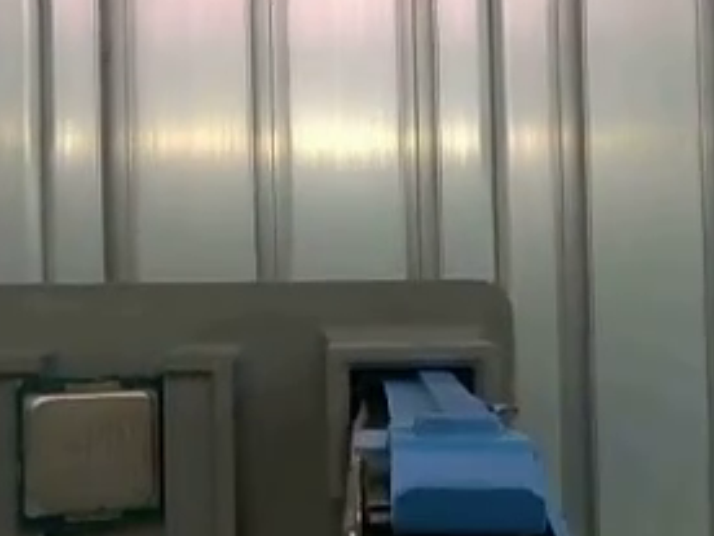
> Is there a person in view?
No, no person is visible.
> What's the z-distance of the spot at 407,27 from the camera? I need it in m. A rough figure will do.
0.28m
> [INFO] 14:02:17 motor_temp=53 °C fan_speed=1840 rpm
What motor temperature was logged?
The logged motor temperature was 53 °C.
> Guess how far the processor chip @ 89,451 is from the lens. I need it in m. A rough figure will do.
0.26m
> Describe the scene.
A grey fixture with raised edges around its openings stands in front of a ribbed, shiny metallic-looking surface. A square metal-topped part sits in the fixture on the left, and a blue mechanical piece is at an opening on the right. A band of light reflects across the ribbed surface behind.
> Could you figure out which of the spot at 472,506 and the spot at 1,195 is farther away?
the spot at 1,195
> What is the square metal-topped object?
It looks like a computer processor chip.
